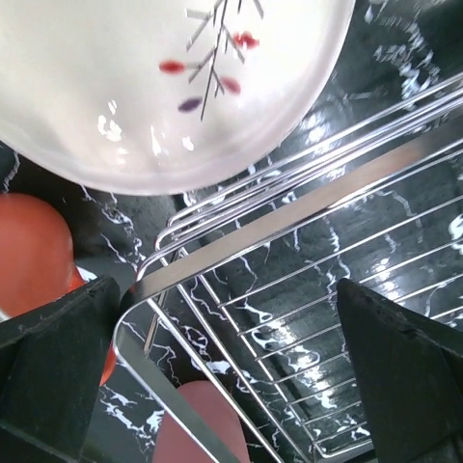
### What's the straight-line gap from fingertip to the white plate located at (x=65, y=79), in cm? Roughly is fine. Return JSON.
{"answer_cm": 14}

